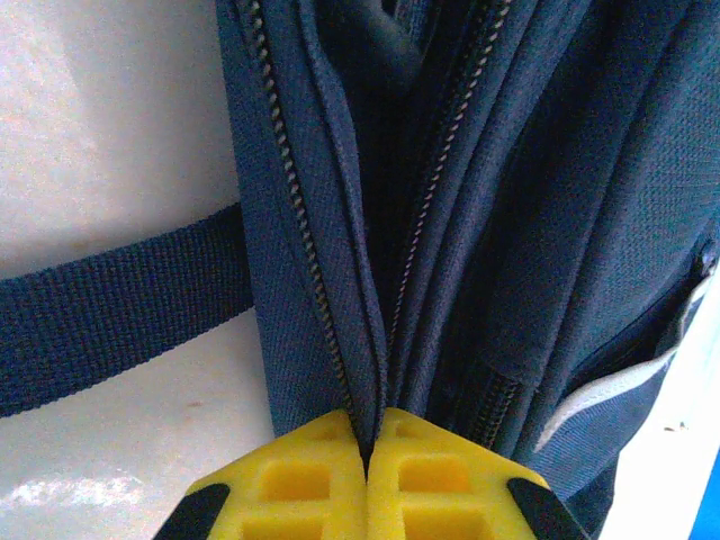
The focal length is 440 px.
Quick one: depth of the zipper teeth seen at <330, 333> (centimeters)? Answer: roughly 7.7cm
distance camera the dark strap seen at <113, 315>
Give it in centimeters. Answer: roughly 7.9cm
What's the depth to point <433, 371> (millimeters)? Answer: roughly 101mm
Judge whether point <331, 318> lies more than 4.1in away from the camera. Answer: no
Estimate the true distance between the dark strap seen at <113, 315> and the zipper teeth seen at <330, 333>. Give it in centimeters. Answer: roughly 4.0cm
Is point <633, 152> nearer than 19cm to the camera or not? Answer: yes
